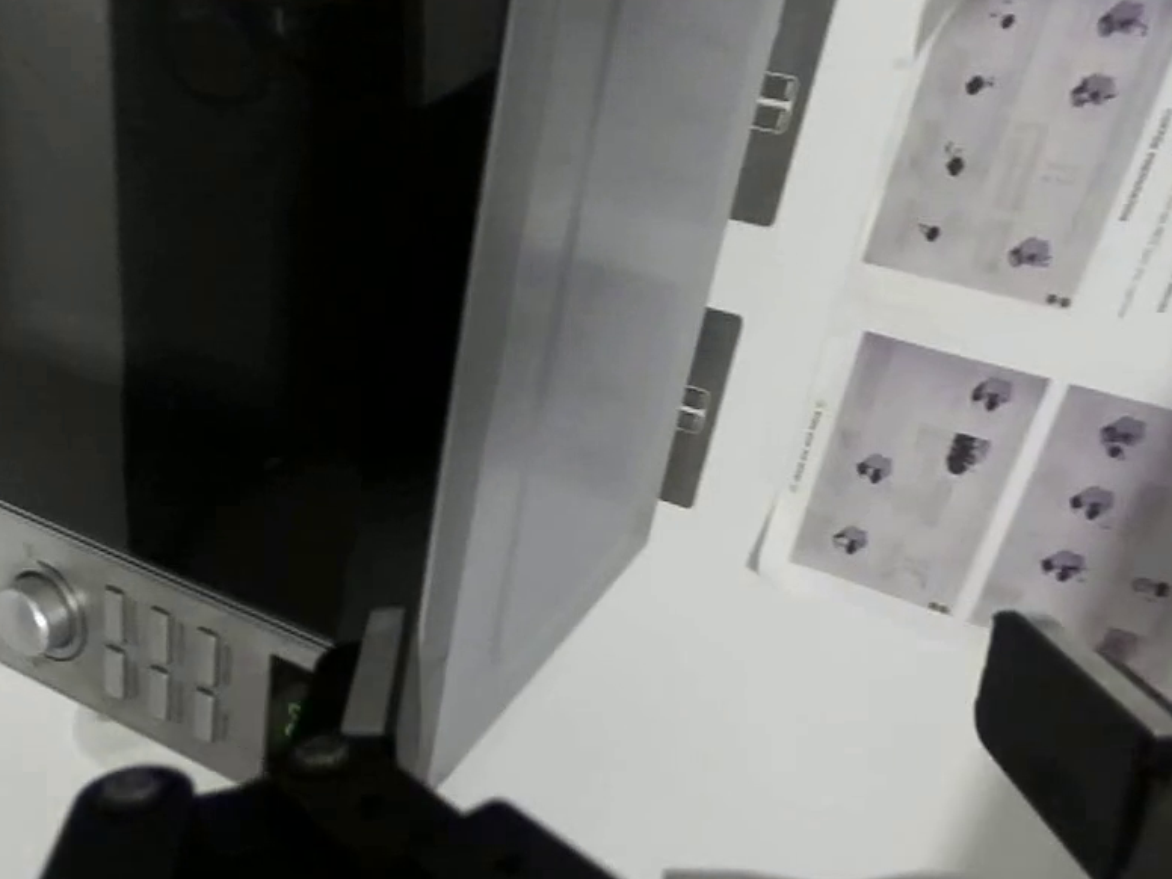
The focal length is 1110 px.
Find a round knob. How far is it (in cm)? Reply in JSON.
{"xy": [40, 621], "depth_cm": 41.6}
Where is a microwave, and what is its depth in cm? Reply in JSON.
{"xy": [307, 210], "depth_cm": 31.4}
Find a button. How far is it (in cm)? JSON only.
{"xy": [207, 636], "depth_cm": 39.1}
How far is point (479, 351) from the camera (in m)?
0.319
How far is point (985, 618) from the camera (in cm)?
73.9
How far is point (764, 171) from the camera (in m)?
0.702
